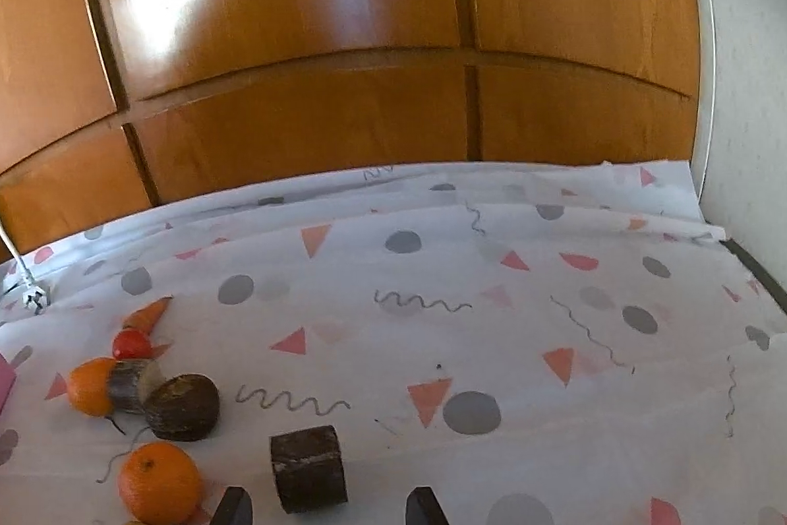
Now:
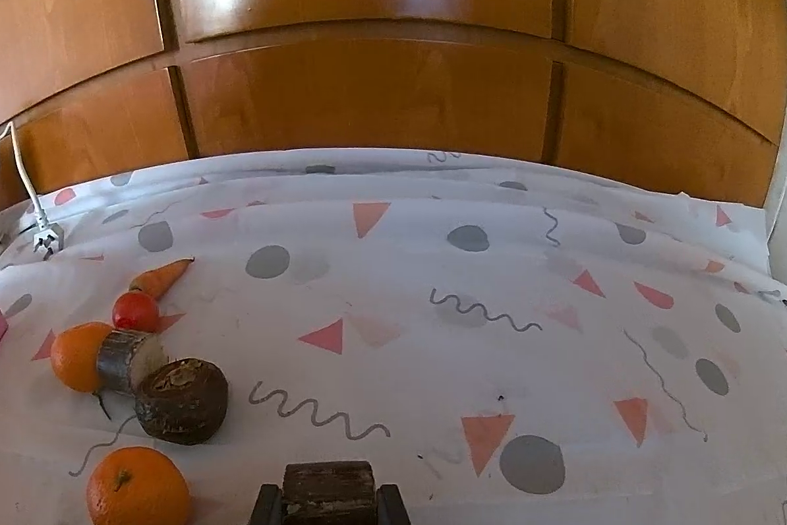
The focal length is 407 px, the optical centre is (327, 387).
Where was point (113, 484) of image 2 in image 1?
[140, 469]
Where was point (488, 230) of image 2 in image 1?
[420, 232]
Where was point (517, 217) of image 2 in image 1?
[443, 216]
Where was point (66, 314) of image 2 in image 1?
[69, 357]
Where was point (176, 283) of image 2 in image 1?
[161, 318]
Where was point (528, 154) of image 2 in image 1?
[456, 155]
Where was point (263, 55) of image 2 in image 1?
[206, 104]
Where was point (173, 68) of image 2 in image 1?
[127, 125]
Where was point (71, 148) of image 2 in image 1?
[43, 208]
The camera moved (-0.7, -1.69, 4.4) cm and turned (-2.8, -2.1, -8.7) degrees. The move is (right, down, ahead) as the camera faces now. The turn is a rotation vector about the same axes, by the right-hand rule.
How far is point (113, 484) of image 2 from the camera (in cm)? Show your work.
In image 1: (140, 469)
Lens distortion: too large to triangulate
Estimated depth ~ 12.1 cm
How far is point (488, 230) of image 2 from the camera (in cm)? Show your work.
In image 1: (420, 232)
Lens distortion: too large to triangulate
Estimated depth ~ 25.3 cm
